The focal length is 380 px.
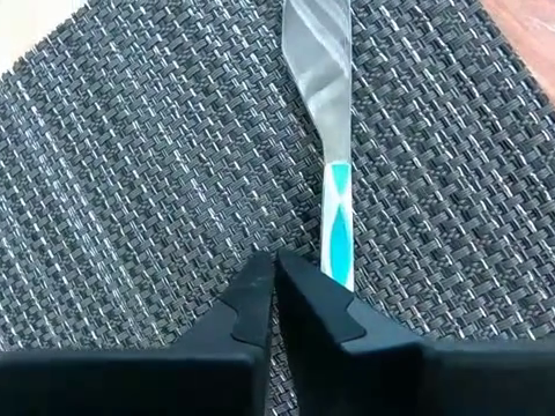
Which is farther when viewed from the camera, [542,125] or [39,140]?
[39,140]

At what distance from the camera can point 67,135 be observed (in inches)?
4.61

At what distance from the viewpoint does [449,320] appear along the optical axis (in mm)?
103

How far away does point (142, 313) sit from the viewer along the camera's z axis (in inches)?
4.56

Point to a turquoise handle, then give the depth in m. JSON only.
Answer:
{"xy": [340, 214], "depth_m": 0.104}

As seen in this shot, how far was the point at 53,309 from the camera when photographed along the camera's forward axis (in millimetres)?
121

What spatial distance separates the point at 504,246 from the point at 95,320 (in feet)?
0.40

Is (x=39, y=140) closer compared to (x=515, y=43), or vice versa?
(x=515, y=43)

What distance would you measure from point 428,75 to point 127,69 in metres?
0.09

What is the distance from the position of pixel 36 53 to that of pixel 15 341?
0.10 metres

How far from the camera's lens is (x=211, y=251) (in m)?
0.11

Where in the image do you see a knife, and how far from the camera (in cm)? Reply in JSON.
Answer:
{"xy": [319, 69], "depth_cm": 10.5}

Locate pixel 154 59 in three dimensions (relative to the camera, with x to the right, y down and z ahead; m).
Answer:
(-0.038, -0.045, 0.112)

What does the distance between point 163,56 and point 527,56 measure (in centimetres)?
9.8

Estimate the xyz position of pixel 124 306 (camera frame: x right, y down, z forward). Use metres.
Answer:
(-0.049, 0.032, 0.117)

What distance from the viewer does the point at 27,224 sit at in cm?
12.1

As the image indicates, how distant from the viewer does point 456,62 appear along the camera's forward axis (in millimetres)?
100

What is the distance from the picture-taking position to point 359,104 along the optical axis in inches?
4.08
